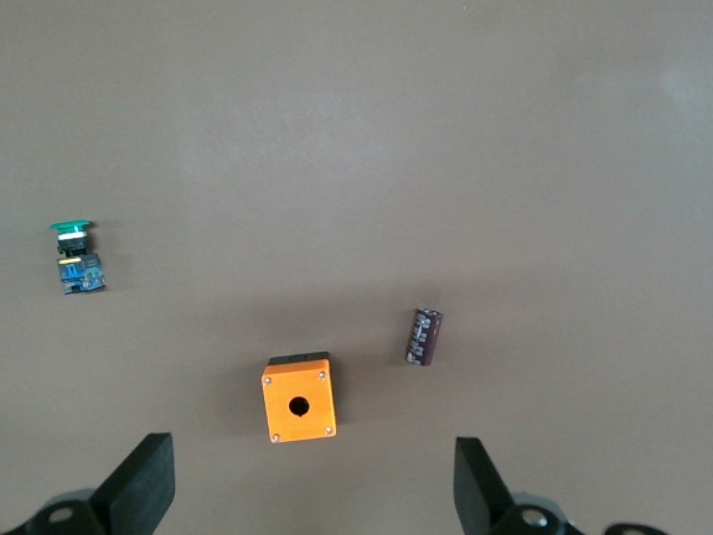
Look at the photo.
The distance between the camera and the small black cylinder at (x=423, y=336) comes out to 0.547 m.
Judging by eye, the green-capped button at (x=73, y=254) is 0.513 m from the camera.
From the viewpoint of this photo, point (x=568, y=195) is 0.559 m away.
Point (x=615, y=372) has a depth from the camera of 0.592 m.
